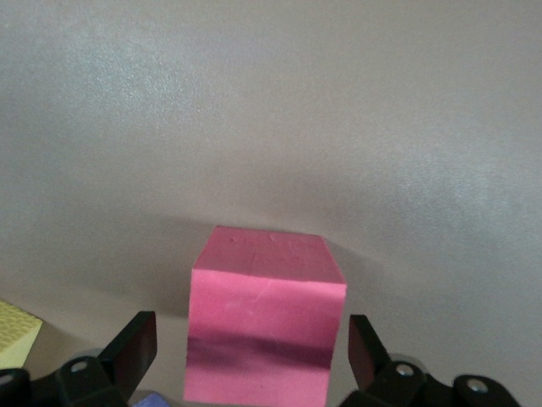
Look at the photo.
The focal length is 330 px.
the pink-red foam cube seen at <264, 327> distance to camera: 130 millimetres
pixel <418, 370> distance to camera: 105 millimetres
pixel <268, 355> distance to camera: 132 millimetres
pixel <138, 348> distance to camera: 131 millimetres
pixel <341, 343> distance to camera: 198 millimetres
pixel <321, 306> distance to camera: 129 millimetres
